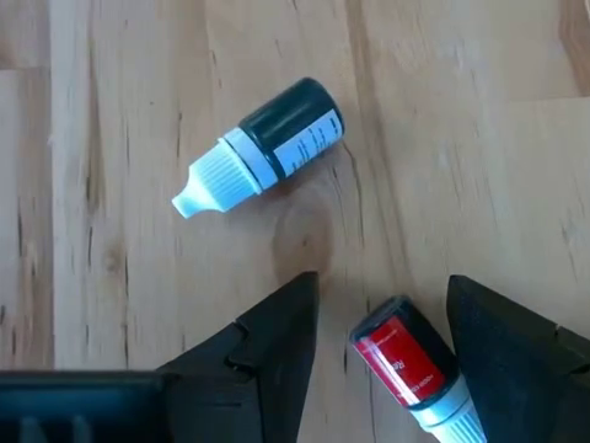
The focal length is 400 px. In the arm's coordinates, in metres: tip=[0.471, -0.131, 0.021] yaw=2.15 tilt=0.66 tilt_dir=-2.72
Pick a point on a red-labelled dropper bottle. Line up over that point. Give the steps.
Red-labelled dropper bottle: at (403, 361)
Going straight down, the gripper lands at: (391, 294)
Error right in the picture ≈ 0.001 m
Error up in the picture ≈ -0.017 m
Picture right, in the arm's axes = (cos(yaw), sin(yaw)) = (cos(2.15), sin(2.15)) = (-0.547, 0.837)
Picture up, in the arm's axes = (-sin(yaw), cos(yaw)) = (-0.837, -0.547)
Move = error right × picture right + error up × picture up = 0.001 × (-0.547, 0.837) + (-0.017) × (-0.837, -0.547) = (0.014, 0.010) m
New position = tip + move = (0.471, -0.131) + (0.014, 0.010) = (0.485, -0.121) m
Distance to move = √(0.014² + 0.010²) = 0.017 m
Lined up to begin with (within 0.02 m)? 0.017 < 0.02, so yes
